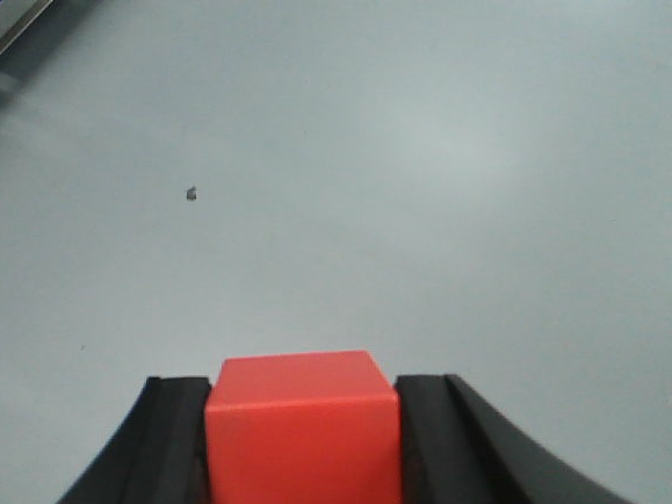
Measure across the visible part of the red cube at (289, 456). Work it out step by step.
Actual span ≈ 3.3 cm
Edges: (208, 459), (399, 453)
Apparent span = √((399 − 208)² + (459 − 453)²) = 191 px
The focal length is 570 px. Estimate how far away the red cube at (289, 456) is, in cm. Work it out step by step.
Distance from the camera = focal length × actual span ÷ apparent span = 570 × 3.3 ÷ 191 = 9.8 cm
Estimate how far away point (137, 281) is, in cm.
99.9
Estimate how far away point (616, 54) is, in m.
1.064
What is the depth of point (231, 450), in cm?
9.8
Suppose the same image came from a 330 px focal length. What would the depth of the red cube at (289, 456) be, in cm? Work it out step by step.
Distance from the camera = focal length × actual span ÷ apparent span = 330 × 3.3 ÷ 191 = 5.7 cm
